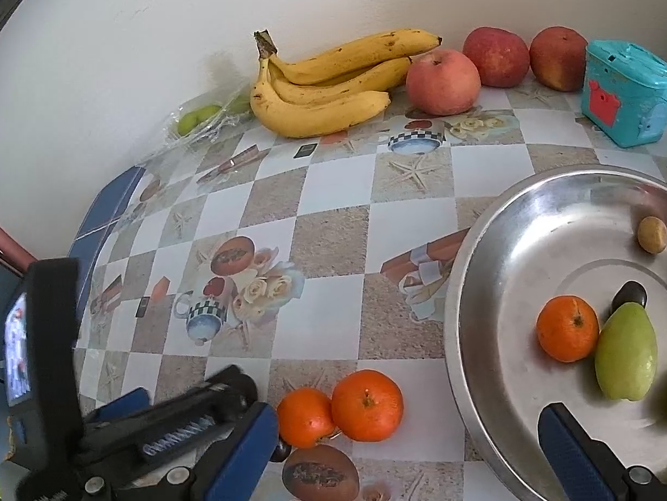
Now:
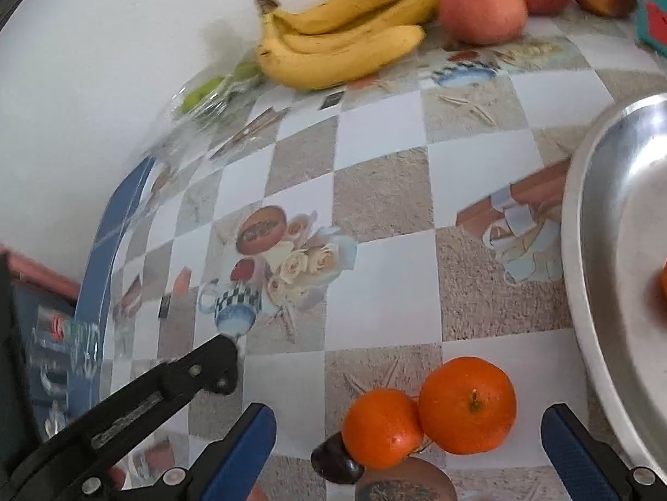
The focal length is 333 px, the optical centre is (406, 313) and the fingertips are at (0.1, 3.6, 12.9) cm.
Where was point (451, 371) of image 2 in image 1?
[356, 379]
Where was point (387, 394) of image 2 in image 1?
[310, 392]
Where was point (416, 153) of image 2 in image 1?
[361, 210]
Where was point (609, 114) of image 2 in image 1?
[518, 188]
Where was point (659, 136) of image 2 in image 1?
[564, 206]
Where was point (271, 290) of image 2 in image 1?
[235, 307]
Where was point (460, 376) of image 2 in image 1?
[360, 381]
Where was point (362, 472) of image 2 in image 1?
[289, 453]
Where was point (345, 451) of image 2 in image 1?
[277, 433]
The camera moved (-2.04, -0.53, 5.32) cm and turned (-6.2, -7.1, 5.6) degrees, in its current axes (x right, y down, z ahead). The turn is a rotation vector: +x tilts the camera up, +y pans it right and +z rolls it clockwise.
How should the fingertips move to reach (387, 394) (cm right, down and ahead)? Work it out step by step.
In image 1: (310, 392)
Lens distortion: too large to triangulate
Estimated depth ≈ 13.6 cm
Right of the camera = (x - centre x) * depth / focal length = (387 - 406) * 13.6 / 333 = -0.8 cm
Down from the camera = (y - centre y) * depth / focal length = (394 - 313) * 13.6 / 333 = 3.3 cm
Offset = (right, down, depth) - fingertips = (-0.8, 3.3, 13.6) - (0.1, 3.6, 12.9) = (-0.9, -0.3, 0.7) cm
Is that point where the fingertips would close? maybe
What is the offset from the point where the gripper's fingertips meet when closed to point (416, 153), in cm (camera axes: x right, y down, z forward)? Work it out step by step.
In image 1: (361, 210)
Lens distortion: too large to triangulate
Estimated depth ≈ 19.2 cm
Right of the camera ≈ 0.6 cm
Down from the camera ≈ -10.0 cm
Offset = (right, down, depth) - fingertips = (0.6, -10.0, 19.2) - (0.1, 3.6, 12.9) = (0.5, -13.6, 6.3) cm
Is that point where the fingertips would close? no
